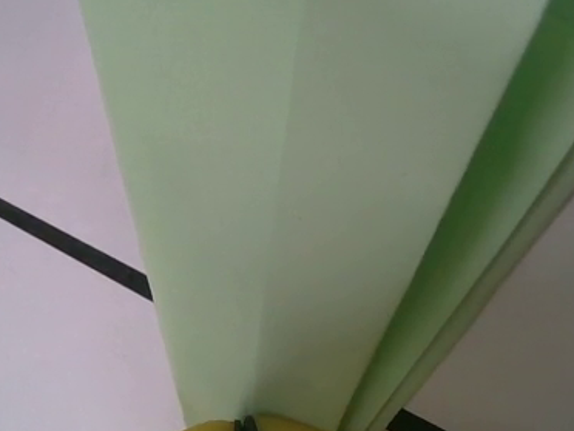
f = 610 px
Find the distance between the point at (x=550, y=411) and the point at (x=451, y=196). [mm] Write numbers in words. Twenty-seven millimetres
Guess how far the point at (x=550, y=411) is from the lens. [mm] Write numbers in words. Seventy-one millimetres
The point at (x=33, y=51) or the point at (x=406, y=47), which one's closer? The point at (x=406, y=47)
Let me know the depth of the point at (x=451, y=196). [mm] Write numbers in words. Seventy-two millimetres
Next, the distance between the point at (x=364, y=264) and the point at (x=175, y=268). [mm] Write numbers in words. Thirty-three millimetres
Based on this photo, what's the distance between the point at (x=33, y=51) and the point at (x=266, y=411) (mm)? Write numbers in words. Seventy-four millimetres
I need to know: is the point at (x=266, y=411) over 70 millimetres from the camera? Yes
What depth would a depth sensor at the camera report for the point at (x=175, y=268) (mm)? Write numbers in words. Ninety-six millimetres
